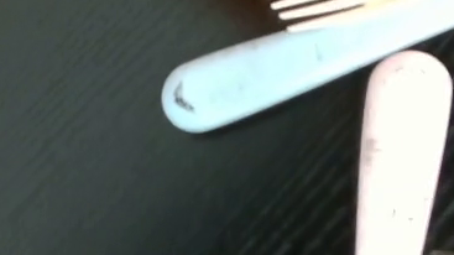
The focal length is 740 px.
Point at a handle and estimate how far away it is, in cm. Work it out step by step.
Location: (410, 89)
Edges: (357, 225), (425, 235)
Size in the image = √((425 - 357)² + (235 - 225)²) = 69 px
Actual size ≈ 1.9 cm
Distance from the camera = focal length × actual size / size in the image = 740 × 1.9 / 69 = 20.4 cm
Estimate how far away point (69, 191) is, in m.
0.24
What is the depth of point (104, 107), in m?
0.25
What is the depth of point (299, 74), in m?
0.23
